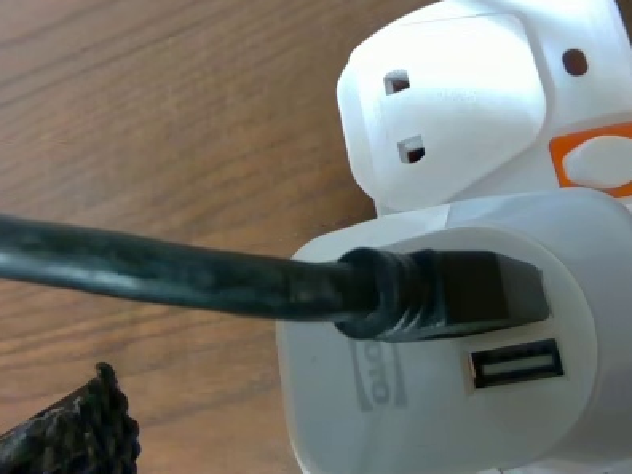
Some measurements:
the spot at pixel 375,7 or the spot at pixel 525,230 nearer to camera
A: the spot at pixel 525,230
B: the spot at pixel 375,7
A
how far behind the spot at pixel 493,35, depth-wise, is the spot at pixel 16,292?
A: 4.6 in
B: 2.4 in
A
Can you tell me whether the spot at pixel 294,77 or the spot at pixel 537,139 is closer to the camera?
A: the spot at pixel 294,77
B: the spot at pixel 537,139
B
Let me know the depth of the spot at pixel 530,462.
A: 5.8 in
B: 2.8 in
C: 11.6 in
D: 1.4 in
B
The spot at pixel 375,7 and the spot at pixel 525,230: distance?
A: 4.4 in
B: 9.3 in
A
